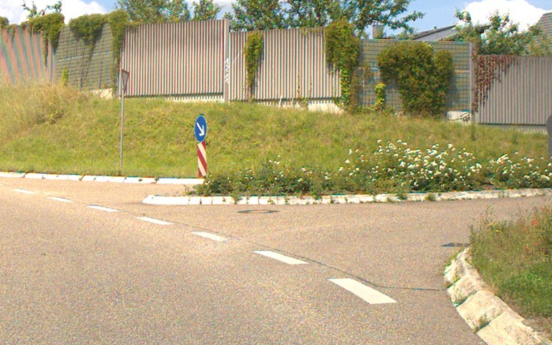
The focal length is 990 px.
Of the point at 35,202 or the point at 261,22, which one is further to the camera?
the point at 261,22

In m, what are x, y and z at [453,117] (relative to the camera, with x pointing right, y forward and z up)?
(6.95, 39.08, 2.05)

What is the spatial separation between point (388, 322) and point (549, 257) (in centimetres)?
269

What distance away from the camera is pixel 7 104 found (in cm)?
4280

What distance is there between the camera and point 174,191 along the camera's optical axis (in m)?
25.5

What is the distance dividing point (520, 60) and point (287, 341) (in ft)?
112

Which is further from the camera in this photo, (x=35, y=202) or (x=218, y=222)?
(x=35, y=202)

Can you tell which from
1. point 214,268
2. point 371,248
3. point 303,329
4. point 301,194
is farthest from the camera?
point 301,194

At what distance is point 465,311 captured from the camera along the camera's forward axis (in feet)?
27.0

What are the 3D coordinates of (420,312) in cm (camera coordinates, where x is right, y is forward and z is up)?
(119, 827, -110)

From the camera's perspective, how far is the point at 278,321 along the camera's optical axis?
26.1ft

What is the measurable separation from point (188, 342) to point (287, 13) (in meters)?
36.9

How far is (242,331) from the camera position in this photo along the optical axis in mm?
7682

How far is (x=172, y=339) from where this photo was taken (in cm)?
736

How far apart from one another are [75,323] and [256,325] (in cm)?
147

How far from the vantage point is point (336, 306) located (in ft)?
28.7

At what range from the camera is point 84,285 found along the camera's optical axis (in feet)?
32.7

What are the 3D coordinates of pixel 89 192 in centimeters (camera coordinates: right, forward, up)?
(-480, 2526, -49)

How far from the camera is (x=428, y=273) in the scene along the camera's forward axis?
10.5 meters

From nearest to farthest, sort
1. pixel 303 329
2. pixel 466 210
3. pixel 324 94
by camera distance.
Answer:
pixel 303 329
pixel 466 210
pixel 324 94

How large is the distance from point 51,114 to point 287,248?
2839 cm

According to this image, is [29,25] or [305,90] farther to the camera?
[29,25]

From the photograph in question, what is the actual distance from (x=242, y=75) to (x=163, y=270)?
96.2 feet
